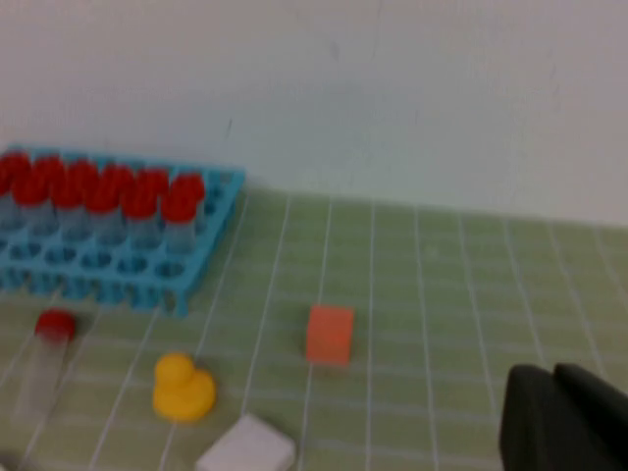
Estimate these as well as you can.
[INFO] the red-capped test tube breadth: 1.2 inches
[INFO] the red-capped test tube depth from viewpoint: 20.1 inches
